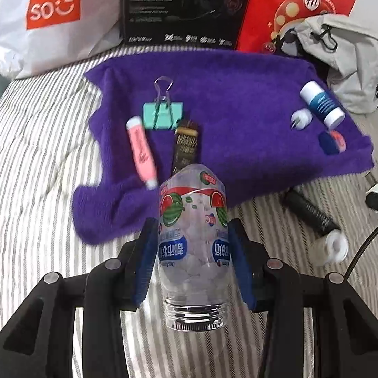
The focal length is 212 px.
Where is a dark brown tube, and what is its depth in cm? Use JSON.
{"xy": [186, 144], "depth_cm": 19.9}
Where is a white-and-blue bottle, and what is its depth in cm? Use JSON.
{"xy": [322, 104], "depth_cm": 25.9}
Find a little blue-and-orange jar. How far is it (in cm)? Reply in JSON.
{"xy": [332, 142], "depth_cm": 23.1}
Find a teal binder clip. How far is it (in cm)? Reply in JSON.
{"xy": [162, 114], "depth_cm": 21.8}
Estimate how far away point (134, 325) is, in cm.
12.7
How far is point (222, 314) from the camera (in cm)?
8.0
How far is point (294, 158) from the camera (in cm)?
22.8
